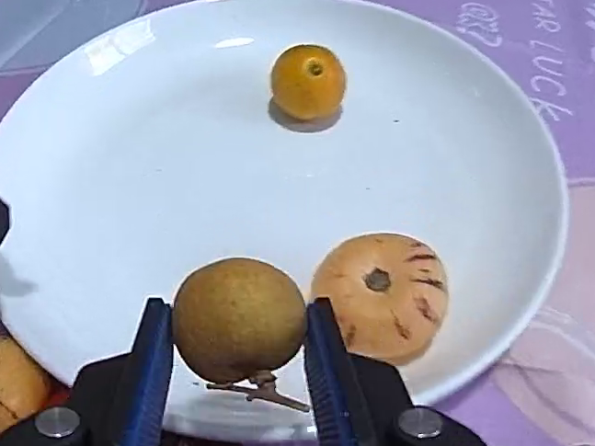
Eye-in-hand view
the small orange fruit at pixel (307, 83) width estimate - 3.7 centimeters
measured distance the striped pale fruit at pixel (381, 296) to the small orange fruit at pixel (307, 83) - 12.6 centimeters
